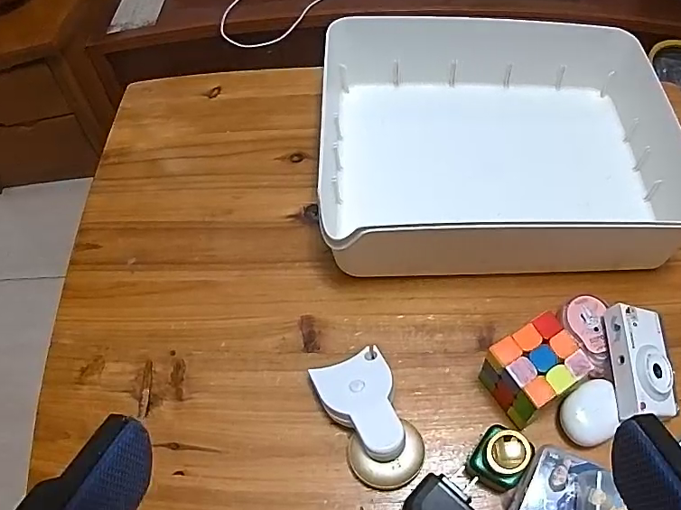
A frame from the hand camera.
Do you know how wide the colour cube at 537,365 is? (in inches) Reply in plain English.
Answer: To grasp the colour cube at 537,365, the gripper must open about 2.6in.
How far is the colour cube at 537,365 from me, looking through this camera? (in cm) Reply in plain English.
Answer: The colour cube at 537,365 sits 33.8cm from the camera.
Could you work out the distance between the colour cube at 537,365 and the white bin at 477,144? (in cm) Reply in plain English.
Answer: The segment joining the colour cube at 537,365 and the white bin at 477,144 has a length of 23.0cm.
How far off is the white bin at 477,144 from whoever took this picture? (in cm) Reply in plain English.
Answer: The distance from the camera to the white bin at 477,144 is 49.1cm.
